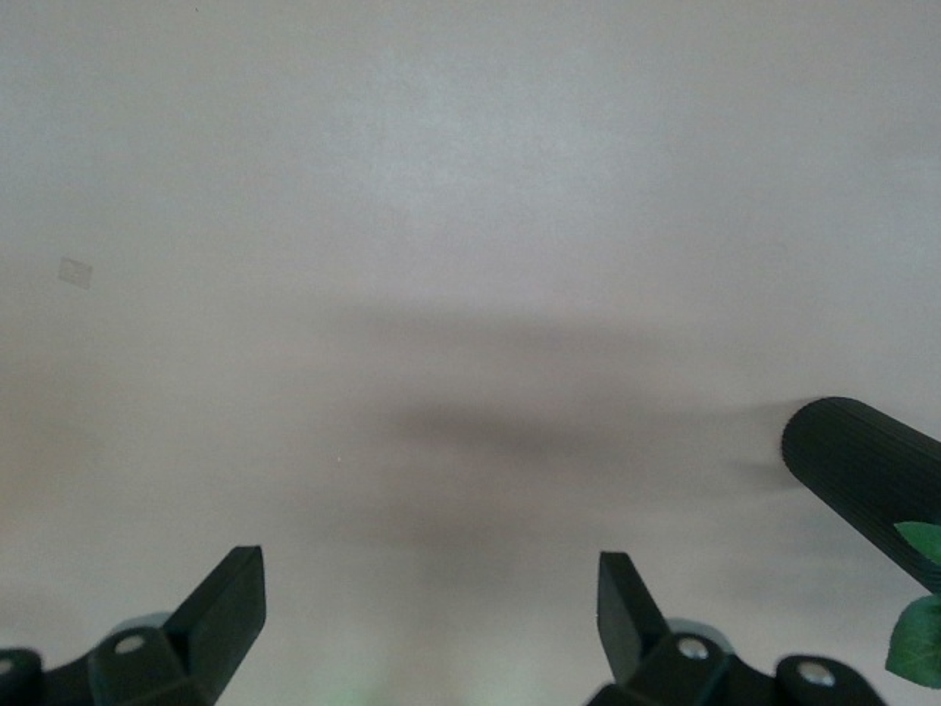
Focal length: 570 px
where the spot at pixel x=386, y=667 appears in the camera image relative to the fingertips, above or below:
below
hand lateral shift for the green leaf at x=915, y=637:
right by 260 mm
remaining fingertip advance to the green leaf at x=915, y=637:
139 mm
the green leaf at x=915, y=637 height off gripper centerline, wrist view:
down by 116 mm
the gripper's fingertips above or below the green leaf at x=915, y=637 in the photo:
above
